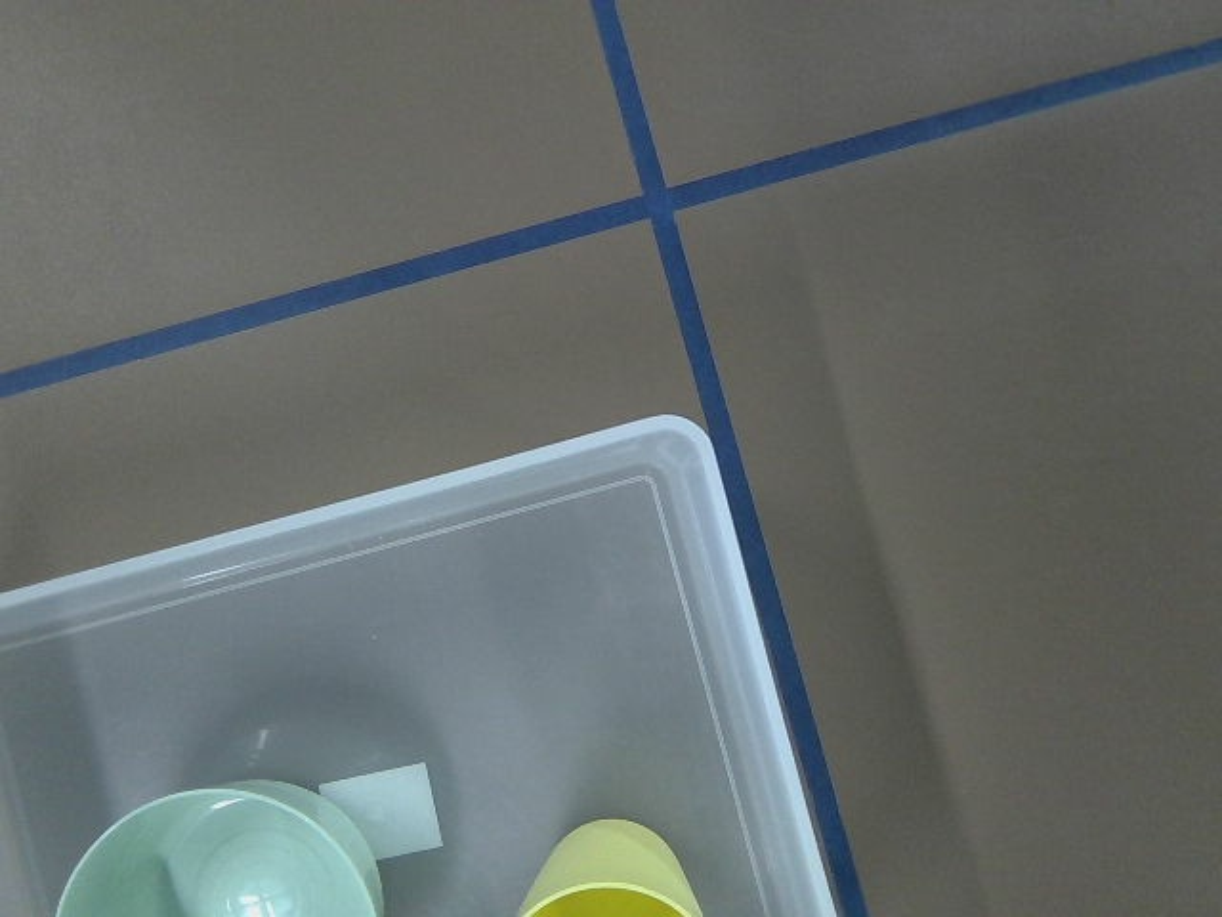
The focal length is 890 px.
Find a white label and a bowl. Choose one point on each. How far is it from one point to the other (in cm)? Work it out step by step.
White label: at (379, 809), depth ≈ 36.2 cm
Bowl: at (220, 870), depth ≈ 36.1 cm
Difference across the image ≈ 6.9 cm
Depth difference = 36.2 − 36.1 = 0.1 cm
Distance = √(difference across the image² + depth difference²) = √(6.9² + 0.1²) = 6.9 cm
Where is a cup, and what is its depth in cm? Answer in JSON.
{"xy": [611, 877], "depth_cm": 28.4}
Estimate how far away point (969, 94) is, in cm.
36.9
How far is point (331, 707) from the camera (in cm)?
36.3
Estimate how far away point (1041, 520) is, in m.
0.37
